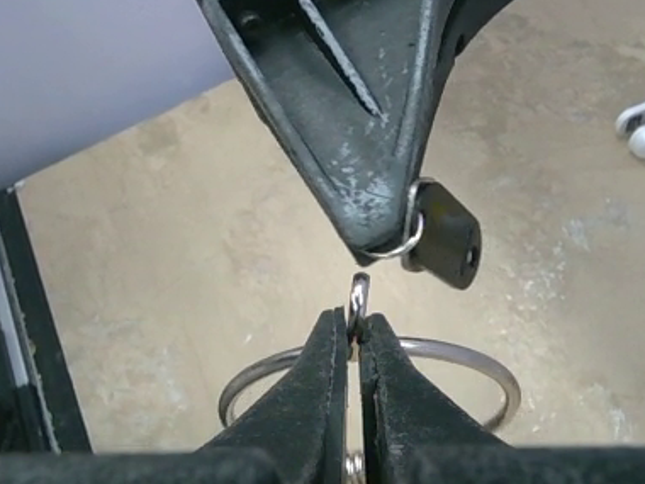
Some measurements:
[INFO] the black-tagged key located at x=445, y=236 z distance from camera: 7.0 in
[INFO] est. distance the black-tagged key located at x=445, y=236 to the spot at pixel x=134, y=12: 22.2 in
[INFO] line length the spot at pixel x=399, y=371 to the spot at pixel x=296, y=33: 4.6 in
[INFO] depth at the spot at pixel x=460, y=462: 1.3 in
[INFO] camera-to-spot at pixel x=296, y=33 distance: 7.4 in
